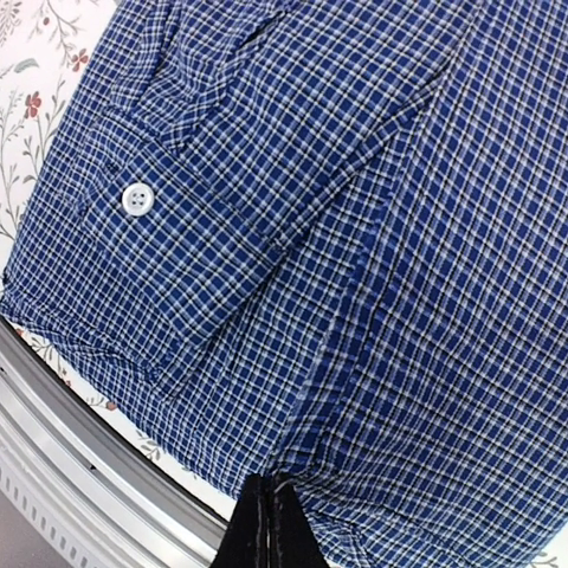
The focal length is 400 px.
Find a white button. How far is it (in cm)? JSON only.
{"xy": [135, 198], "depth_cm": 14.5}
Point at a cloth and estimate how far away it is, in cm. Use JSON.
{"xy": [355, 297], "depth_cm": 13.7}
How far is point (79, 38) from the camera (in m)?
0.19
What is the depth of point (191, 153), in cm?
14.6
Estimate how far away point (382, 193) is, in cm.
13.8
